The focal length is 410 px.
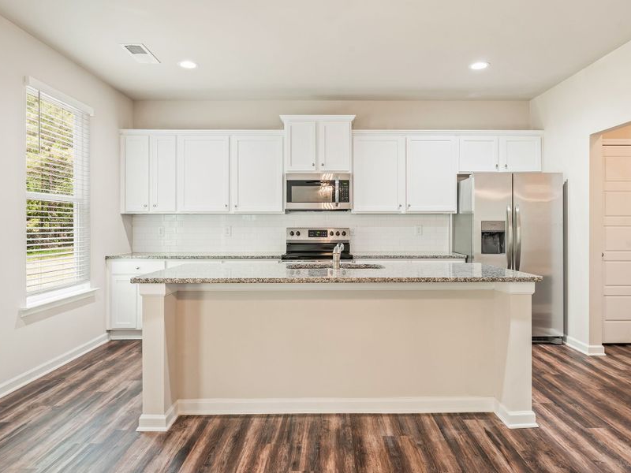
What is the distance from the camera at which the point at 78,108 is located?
4.01 m

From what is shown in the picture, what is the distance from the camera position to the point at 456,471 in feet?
6.49

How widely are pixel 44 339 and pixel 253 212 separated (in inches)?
90.6

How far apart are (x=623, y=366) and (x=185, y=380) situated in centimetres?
360

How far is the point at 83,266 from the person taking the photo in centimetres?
414

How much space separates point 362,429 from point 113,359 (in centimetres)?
257

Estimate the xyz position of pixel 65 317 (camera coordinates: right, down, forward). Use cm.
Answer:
(-223, 72, 376)

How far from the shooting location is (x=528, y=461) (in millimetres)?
2053

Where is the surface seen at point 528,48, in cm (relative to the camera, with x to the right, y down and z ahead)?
(183, -161, 346)

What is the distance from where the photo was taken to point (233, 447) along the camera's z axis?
2.25m

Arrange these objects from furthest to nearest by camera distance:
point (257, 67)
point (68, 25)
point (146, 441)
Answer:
1. point (257, 67)
2. point (68, 25)
3. point (146, 441)

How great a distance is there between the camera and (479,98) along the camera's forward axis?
4.92m

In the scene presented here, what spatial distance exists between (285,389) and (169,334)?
2.65ft

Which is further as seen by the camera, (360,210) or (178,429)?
(360,210)

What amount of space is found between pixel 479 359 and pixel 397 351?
0.54 m

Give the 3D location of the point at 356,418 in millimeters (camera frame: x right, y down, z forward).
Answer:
(255, 1136, 2553)

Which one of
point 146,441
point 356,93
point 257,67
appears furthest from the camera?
point 356,93

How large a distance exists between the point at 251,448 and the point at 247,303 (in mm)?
836

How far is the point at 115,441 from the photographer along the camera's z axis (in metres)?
2.35

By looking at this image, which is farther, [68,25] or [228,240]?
[228,240]

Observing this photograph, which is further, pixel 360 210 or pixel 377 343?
pixel 360 210

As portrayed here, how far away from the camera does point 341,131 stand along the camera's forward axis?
15.1 ft

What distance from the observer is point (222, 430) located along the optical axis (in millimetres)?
2445
